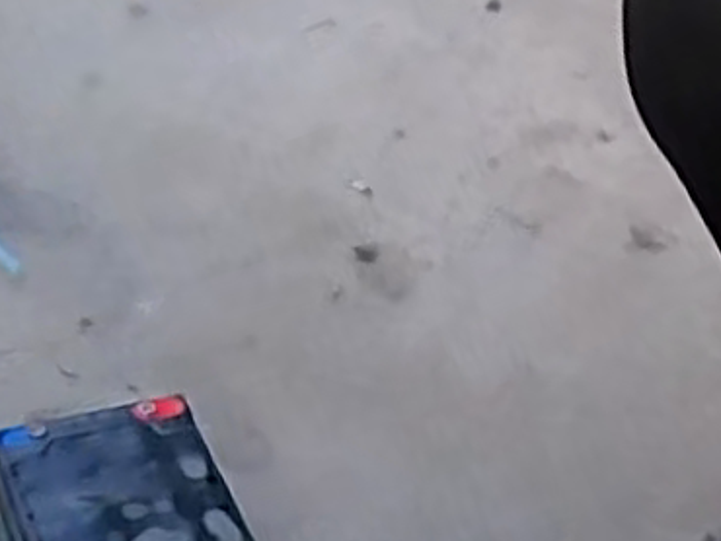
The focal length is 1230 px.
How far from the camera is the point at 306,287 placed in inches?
33.52

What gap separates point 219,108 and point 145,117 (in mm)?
62

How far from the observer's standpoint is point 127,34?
1.125 metres

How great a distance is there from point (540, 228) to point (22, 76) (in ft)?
1.474

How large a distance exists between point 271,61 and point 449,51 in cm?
17.8

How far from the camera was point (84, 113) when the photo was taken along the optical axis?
1.010 meters

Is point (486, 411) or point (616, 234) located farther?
point (616, 234)

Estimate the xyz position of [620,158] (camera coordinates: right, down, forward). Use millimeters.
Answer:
(218, -94, 1042)

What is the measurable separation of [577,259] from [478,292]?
93mm

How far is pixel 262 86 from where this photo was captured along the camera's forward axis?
1.059 metres

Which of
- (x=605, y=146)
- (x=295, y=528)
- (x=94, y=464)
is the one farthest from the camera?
(x=605, y=146)

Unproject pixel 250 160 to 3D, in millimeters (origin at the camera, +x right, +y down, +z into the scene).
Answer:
(-87, -86, 970)

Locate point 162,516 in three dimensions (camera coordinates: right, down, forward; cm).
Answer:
(-8.7, 10.9, 53.9)

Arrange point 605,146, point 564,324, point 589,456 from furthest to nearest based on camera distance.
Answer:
point 605,146 > point 564,324 > point 589,456

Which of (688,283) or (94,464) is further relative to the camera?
(688,283)

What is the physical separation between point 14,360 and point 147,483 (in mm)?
239

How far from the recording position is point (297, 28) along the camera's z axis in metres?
1.163

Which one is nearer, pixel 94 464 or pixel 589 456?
pixel 94 464

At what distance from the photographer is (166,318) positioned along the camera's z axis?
0.803 meters

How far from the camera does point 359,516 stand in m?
0.686

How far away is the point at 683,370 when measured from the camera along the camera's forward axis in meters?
0.826

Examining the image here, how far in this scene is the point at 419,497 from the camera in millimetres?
708

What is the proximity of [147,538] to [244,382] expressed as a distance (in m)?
0.238
